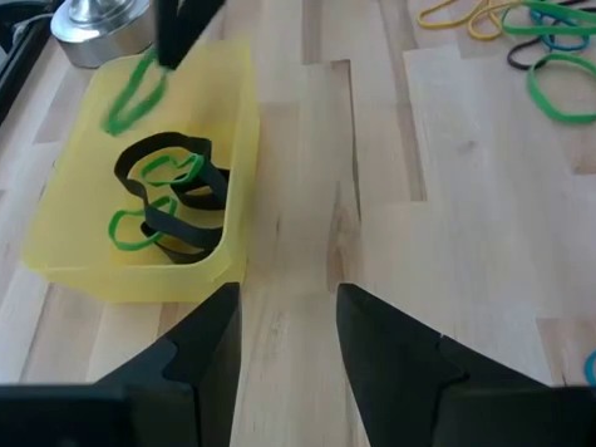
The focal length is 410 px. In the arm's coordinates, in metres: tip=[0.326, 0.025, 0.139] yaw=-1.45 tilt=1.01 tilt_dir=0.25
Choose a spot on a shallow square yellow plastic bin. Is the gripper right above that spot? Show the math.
Shallow square yellow plastic bin: at (206, 108)
Going straight down, the gripper lands at: (326, 414)
Error right in the picture ≈ -0.072 m
Error up in the picture ≈ 0.237 m
Picture right, in the arm's axes = (cos(yaw), sin(yaw)) = (cos(-1.45), sin(-1.45)) = (0.121, -0.993)
Picture up, in the arm's axes = (-sin(yaw), cos(yaw)) = (0.993, 0.121)
Move = error right · picture right + error up · picture up = -0.072 · (0.121, -0.993) + 0.237 · (0.993, 0.121) = (0.227, 0.100) m
New position = tip + move = (0.326, 0.025) + (0.227, 0.100) = (0.553, 0.125) m
Length of the move = √(0.227² + 0.100²) = 0.248 m
Lined up (within 0.02 m)? 0.248 ≥ 0.02, so no
